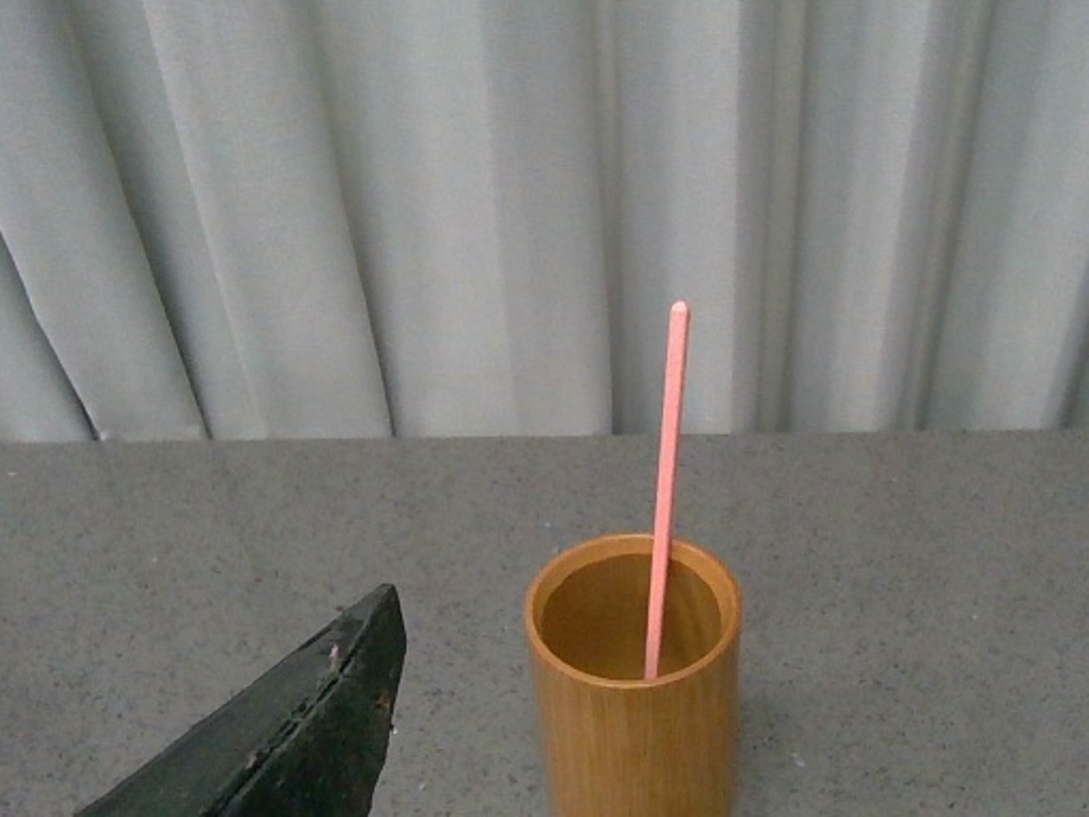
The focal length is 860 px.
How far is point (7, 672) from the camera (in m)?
0.458
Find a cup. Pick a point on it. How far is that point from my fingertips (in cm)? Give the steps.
Where the fingertips would meet: at (733, 608), depth ≈ 10.0 cm
Cup: at (638, 749), depth ≈ 29.9 cm
Ahead = object depth - fingertip depth = 29.9 - 10.0 = 19.9 cm
Right of the fingertips ≈ -1.8 cm
Down from the fingertips ≈ 9.4 cm
Total distance = √(ahead² + right² + down²) = √(19.9² + (-1.8)² + 9.4²) = 22.1 cm
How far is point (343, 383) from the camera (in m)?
0.631
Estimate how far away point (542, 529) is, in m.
0.559
